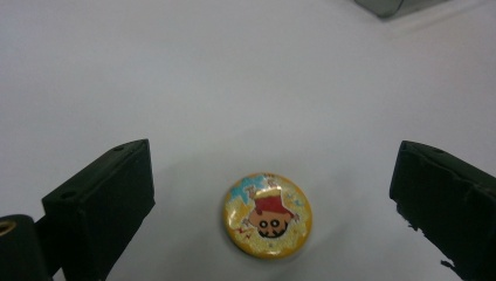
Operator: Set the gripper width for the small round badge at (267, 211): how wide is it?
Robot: Just about 1.8 in.
